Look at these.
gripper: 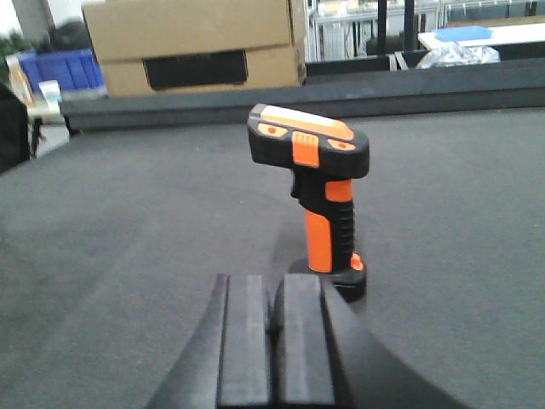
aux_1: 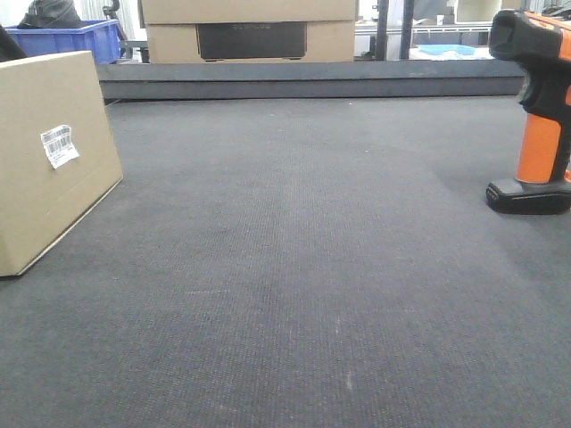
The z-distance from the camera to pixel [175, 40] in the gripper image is ninety-five centimetres.
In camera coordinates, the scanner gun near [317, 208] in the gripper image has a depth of thirty-seven centimetres.
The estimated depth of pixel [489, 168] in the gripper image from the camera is sixty-three centimetres.
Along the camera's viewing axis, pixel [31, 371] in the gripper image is thirty-six centimetres out.
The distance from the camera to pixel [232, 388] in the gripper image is seven centimetres.
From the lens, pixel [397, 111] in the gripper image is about ninety centimetres away.
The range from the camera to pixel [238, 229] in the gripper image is fifty-five centimetres.
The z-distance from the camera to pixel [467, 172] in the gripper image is sixty-two centimetres.
